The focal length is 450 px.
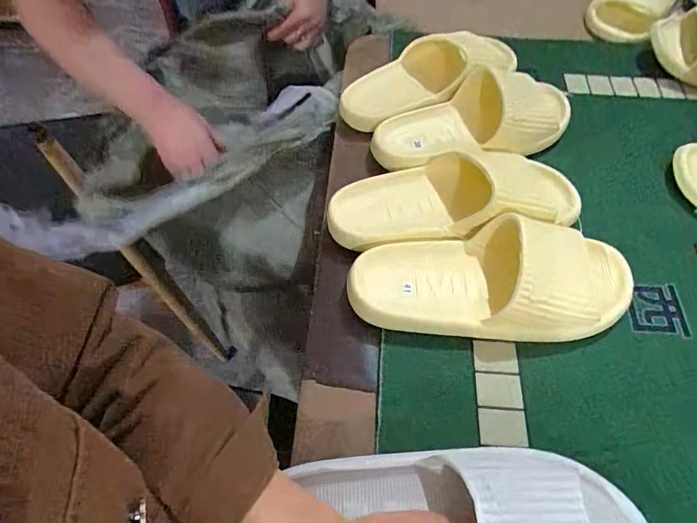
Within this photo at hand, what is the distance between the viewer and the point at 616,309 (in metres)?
0.417

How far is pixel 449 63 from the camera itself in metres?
0.619

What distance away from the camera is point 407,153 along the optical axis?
0.536 meters

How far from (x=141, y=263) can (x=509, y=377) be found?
60.9 centimetres

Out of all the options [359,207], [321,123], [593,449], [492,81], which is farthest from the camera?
[321,123]

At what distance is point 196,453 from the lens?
0.999ft

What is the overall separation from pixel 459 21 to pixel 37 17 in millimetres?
694

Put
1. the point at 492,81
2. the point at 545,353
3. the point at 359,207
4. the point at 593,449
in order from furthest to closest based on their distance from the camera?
the point at 492,81
the point at 359,207
the point at 545,353
the point at 593,449

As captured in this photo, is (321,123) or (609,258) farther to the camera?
(321,123)

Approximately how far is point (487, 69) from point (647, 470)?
0.439m

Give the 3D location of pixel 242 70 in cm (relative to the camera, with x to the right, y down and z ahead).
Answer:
(-19.0, -34.3, 81.6)

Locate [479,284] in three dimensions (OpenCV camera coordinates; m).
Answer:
(0.124, 0.022, 0.433)

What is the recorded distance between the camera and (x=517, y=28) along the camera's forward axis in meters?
0.900

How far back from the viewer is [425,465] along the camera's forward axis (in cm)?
34.1

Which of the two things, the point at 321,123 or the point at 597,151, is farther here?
the point at 321,123

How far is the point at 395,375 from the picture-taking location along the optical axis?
404 millimetres

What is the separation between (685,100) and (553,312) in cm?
43.4

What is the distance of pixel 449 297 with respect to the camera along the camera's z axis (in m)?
0.423

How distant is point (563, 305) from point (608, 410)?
97 mm

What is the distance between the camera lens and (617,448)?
374mm

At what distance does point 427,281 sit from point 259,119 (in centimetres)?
42.1

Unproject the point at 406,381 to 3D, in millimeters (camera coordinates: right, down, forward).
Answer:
(51, 106, 401)

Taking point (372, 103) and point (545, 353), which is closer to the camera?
point (545, 353)
